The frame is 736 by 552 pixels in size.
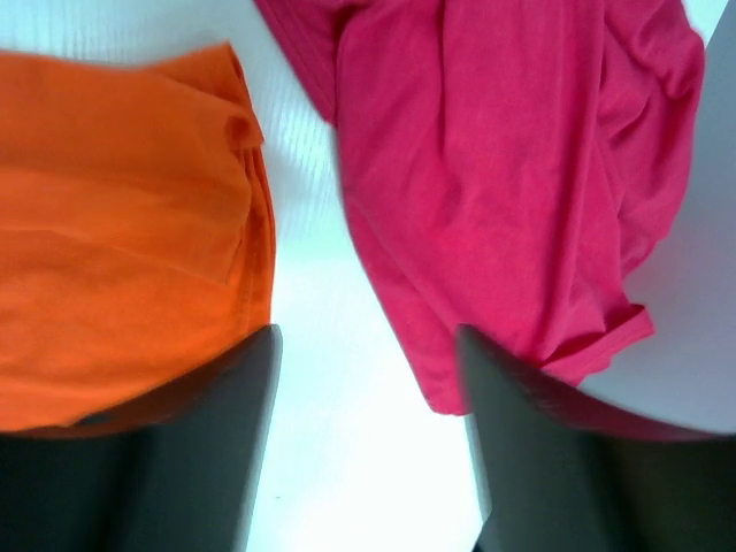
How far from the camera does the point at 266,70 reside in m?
0.197

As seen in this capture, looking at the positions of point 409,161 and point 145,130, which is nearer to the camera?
point 145,130

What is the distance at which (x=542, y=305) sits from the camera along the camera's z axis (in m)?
0.286

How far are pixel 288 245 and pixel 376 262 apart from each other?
0.050 metres

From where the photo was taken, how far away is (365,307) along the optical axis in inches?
10.72

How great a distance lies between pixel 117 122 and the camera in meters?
0.171

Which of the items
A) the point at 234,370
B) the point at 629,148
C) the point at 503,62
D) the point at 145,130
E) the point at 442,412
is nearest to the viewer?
the point at 234,370

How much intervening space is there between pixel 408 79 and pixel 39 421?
0.812 ft

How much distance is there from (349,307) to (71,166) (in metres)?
0.153

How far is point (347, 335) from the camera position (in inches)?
10.86

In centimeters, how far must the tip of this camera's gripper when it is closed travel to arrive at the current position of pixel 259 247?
9.4

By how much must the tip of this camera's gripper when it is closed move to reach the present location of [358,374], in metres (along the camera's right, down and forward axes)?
(-0.006, 0.043, 0.144)

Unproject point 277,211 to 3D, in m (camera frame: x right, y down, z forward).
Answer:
(-0.046, -0.036, 0.227)

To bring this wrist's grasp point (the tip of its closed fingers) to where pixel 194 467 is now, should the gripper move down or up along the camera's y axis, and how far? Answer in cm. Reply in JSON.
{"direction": "down", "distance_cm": 1.9}

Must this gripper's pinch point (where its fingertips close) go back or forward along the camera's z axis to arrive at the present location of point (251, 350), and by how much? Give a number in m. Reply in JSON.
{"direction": "back", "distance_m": 0.021}

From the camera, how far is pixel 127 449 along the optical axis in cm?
6.5

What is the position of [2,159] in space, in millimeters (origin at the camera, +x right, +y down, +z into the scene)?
(-133, -45, 161)

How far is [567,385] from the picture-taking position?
0.093 meters

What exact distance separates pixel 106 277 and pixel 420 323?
0.175 m

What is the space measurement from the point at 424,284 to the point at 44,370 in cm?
19.6

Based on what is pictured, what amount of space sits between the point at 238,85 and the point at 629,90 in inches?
7.91

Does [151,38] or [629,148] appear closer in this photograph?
[151,38]

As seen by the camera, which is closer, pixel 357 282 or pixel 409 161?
pixel 409 161

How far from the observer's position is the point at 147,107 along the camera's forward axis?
0.172m

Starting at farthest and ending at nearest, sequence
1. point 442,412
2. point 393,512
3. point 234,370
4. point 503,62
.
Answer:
point 393,512
point 442,412
point 503,62
point 234,370

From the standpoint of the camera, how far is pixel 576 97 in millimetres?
222

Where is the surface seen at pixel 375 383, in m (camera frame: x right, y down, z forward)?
(0.004, 0.068, 0.302)
